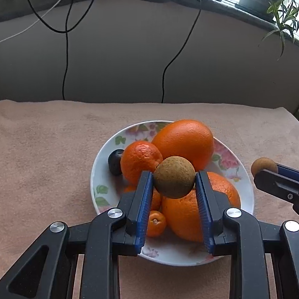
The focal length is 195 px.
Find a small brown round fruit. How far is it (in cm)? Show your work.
Pixel: (174, 177)
Opposite edges: (158, 192), (191, 164)
Apparent span = √((191 − 158)² + (192 − 164)²) = 43 px
Physical span ≈ 2.7 cm
Distance from the camera = focal length × physical span ÷ apparent span = 195 × 2.7 ÷ 43 = 12.2 cm
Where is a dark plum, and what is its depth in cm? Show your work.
Pixel: (114, 161)
Opposite edges: (113, 176), (116, 149)
Apparent span = √((116 − 113)² + (176 − 149)²) = 27 px
Physical span ≈ 2.7 cm
Distance from the camera = focal length × physical span ÷ apparent span = 195 × 2.7 ÷ 27 = 19.5 cm
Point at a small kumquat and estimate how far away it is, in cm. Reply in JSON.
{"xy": [155, 223], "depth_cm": 14.6}
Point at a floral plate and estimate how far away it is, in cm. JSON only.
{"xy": [237, 166], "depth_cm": 23.6}
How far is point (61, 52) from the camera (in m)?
0.334
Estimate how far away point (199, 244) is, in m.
0.158
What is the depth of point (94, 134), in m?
0.249
